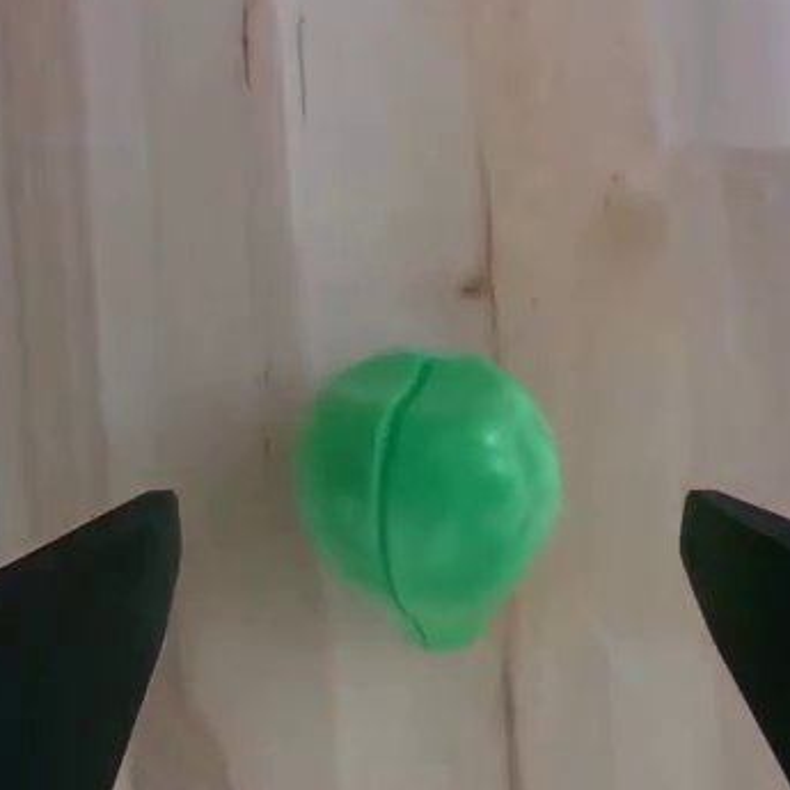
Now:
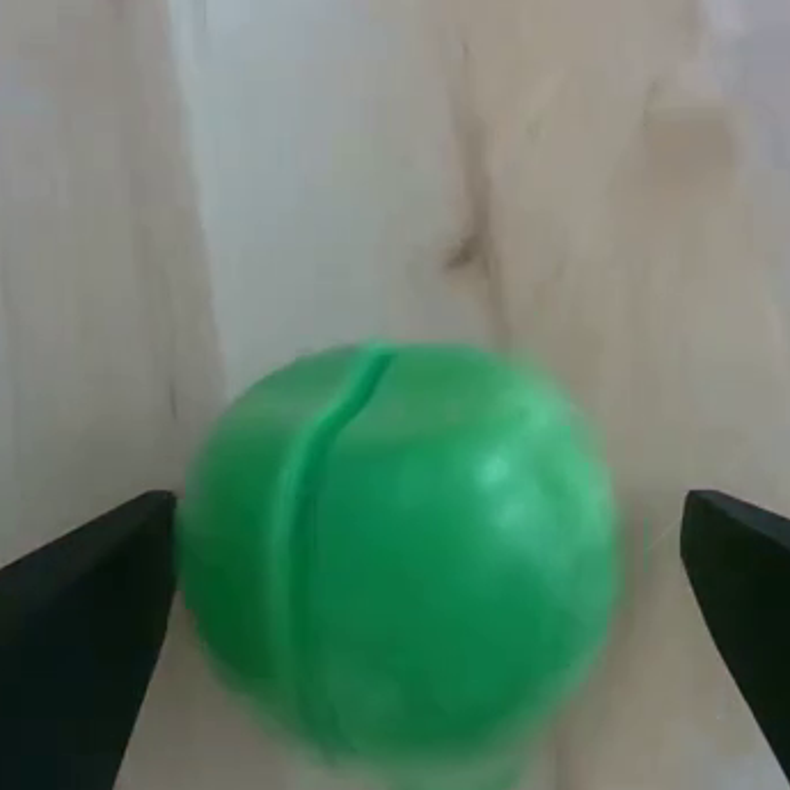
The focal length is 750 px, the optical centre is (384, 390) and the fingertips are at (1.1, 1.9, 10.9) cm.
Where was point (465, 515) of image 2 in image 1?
[474, 462]
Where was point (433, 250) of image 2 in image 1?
[452, 282]
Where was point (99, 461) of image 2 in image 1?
[217, 412]
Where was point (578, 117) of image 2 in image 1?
[559, 198]
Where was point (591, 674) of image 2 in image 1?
[536, 568]
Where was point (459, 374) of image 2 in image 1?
[475, 378]
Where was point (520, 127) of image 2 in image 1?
[519, 200]
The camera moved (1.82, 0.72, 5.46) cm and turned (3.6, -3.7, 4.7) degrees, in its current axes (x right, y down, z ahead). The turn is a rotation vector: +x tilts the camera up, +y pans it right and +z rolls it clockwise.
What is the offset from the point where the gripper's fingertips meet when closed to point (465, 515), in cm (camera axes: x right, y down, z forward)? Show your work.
In image 1: (474, 462)
Lens distortion: small
Corrected for the turn = (474, 462) rotated by (-3.6, 3.7, -4.7) degrees = (532, 501)
Parallax in x = 532 - 465 = 67 px
Pixels from centre = 532 - 384 = 148 px
Depth = (focal length * move right - pixels from centre * move ahead) / parallax = (750 * 1.82 - 148 * 5.46) / 67 = (1365 - 808.08) / 67 = 556.92 / 67 = 8.3 cm
Right of the camera = (x - centre x) * depth / focal length = (465 - 384) * 8.3 / 750 = 0.9 cm
Down from the camera = (y - centre y) * depth / focal length = (515 - 390) * 8.3 / 750 = 1.4 cm
From the fingertips = (right, down, depth) - fingertips = (0.9, 1.4, 8.3) - (1.1, 1.9, 10.9) = (-0.2, -0.5, -2.6) cm
Between the fingers? maybe
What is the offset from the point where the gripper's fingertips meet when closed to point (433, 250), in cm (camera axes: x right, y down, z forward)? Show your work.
In image 1: (452, 282)
Lens distortion: small
Corrected for the turn = (452, 282) rotated by (-3.6, 3.7, -4.7) degrees = (493, 322)
Parallax in y = 322 - 250 = 72 px
Pixels from centre = 322 - 390 = -68 px
Depth = (focal length * move down - pixels from centre * move ahead) / parallax = (750 * 0.72 - (-68) * 5.46) / 72 = (540 - (-371.28)) / 72 = 911.28 / 72 = 12.7 cm
Right of the camera = (x - centre x) * depth / focal length = (433 - 384) * 12.7 / 750 = 0.8 cm
Down from the camera = (y - centre y) * depth / focal length = (250 - 390) * 12.7 / 750 = -2.4 cm
From the fingertips = (right, down, depth) - fingertips = (0.8, -2.4, 12.7) - (1.1, 1.9, 10.9) = (-0.3, -4.3, 1.8) cm
Between the fingers? no
